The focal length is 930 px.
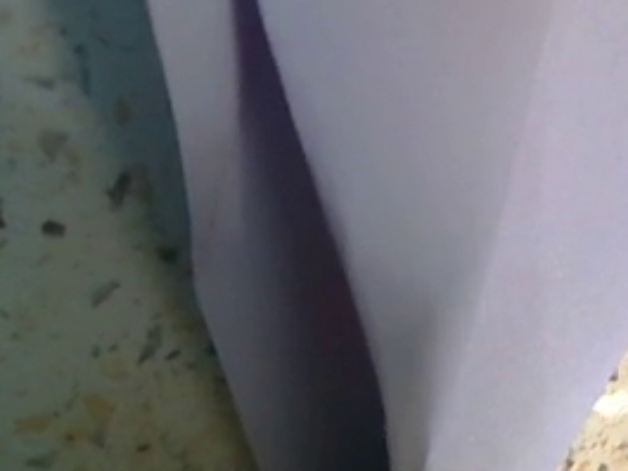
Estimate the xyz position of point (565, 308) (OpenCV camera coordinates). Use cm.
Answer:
(2.7, 0.8, 9.7)

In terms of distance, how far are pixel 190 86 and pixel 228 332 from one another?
2.1 centimetres

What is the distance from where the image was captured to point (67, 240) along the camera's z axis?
0.066 m

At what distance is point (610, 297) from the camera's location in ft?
0.327

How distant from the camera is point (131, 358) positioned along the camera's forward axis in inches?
2.86

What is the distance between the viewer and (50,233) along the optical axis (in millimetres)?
66

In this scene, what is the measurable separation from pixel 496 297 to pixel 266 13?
1.56 inches

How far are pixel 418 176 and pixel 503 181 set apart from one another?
1.1cm

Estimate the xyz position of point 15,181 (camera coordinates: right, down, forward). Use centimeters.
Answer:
(-2.0, -0.4, 6.3)

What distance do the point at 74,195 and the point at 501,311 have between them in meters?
0.046

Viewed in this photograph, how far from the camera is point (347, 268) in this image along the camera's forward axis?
7.9 centimetres

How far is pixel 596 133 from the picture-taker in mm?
89

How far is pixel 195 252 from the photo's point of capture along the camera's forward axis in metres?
0.071

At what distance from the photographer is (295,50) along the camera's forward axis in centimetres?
6.9

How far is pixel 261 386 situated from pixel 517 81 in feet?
0.115

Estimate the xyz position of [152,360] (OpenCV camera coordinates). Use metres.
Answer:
(-0.012, 0.010, 0.074)

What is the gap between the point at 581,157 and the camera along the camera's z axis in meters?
0.090

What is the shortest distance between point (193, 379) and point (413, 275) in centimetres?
2.1
